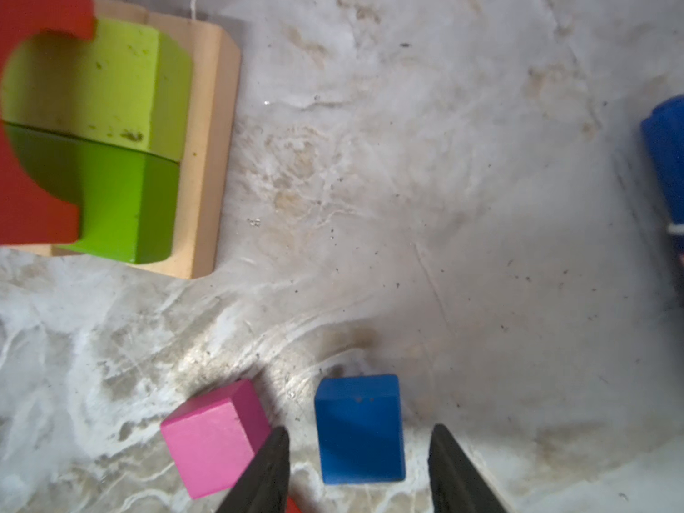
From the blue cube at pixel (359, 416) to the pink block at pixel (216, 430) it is 0.05 m.
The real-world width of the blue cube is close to 0.03 m.
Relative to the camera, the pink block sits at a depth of 0.11 m.
